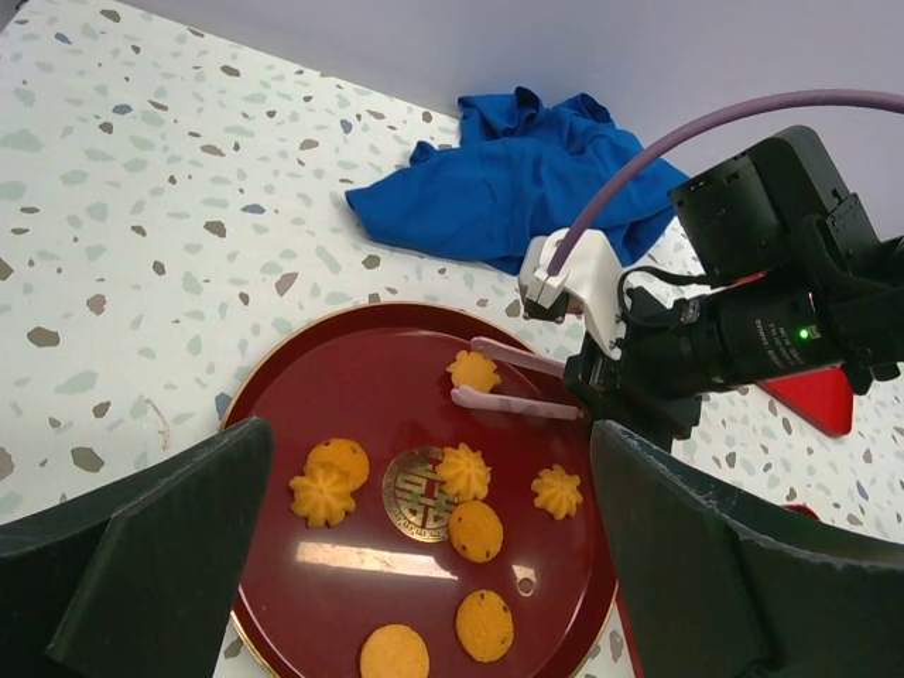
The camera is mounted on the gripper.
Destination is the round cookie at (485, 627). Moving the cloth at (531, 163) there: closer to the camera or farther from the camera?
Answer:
Closer
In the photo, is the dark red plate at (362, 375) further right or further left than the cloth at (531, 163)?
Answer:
Left
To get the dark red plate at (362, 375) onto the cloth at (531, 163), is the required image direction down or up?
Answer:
Up
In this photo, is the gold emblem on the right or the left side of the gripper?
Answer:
Left
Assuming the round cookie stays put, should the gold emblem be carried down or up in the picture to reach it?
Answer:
Down
